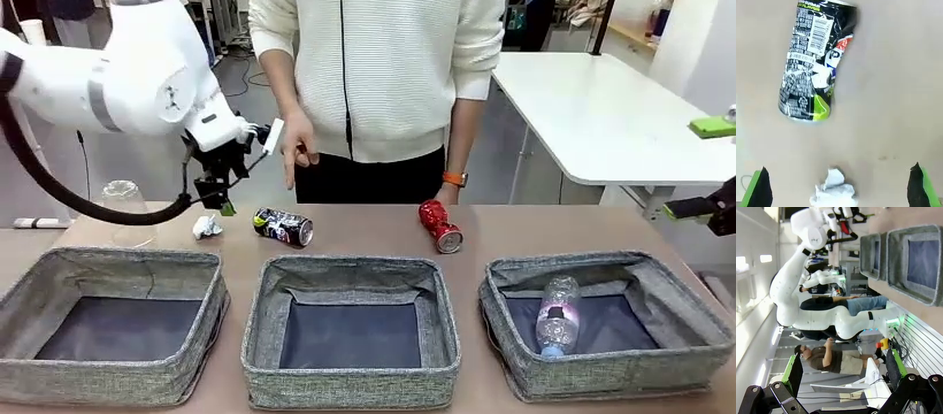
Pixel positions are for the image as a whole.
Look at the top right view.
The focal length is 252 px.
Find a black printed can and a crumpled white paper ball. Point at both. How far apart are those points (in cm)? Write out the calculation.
Black printed can: pixel (813, 67), depth ≈ 21.3 cm
Crumpled white paper ball: pixel (834, 193), depth ≈ 26.1 cm
Offset in the image plane ≈ 12.8 cm
Depth offset = 26.1 − 21.3 = 4.8 cm
Total distance = √(offset in the image plane² + depth offset²) = √(12.8² + 4.8²) = 13.7 cm
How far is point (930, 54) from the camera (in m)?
0.213
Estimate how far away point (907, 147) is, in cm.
24.7
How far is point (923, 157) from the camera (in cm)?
24.5
